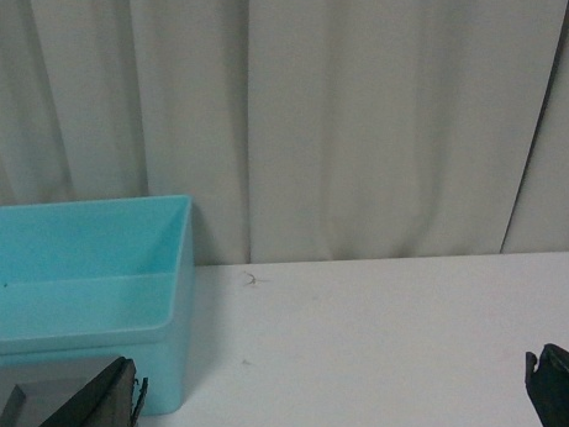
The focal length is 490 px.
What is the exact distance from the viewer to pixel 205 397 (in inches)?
16.64

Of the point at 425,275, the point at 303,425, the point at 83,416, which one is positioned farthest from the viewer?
the point at 425,275

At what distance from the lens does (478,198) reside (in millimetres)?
585

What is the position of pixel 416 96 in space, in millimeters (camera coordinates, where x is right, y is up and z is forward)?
(138, 122, 527)

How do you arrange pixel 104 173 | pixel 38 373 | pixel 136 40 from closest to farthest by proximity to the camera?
1. pixel 38 373
2. pixel 136 40
3. pixel 104 173

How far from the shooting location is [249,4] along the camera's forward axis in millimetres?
458

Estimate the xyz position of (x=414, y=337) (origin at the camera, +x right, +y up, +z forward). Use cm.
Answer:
(13.2, -12.6, 49.4)

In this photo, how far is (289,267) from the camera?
0.610 meters

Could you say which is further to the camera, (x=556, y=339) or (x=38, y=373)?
(x=556, y=339)

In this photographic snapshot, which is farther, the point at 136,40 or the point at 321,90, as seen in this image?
the point at 321,90

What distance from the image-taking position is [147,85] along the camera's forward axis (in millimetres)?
496

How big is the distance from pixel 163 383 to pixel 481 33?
0.434 m

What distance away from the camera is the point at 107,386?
0.085m

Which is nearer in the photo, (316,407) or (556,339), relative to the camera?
(316,407)

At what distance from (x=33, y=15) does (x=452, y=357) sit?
1.672 feet

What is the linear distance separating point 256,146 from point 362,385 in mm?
267

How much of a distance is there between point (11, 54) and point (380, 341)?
0.463 m

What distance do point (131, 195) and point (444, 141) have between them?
35.8 cm

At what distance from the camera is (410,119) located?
53.9cm

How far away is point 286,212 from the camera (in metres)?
0.581

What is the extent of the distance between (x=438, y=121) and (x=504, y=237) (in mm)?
188

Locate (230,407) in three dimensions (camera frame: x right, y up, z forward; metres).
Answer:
(-0.047, -0.168, 0.413)

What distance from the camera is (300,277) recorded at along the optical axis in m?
0.592
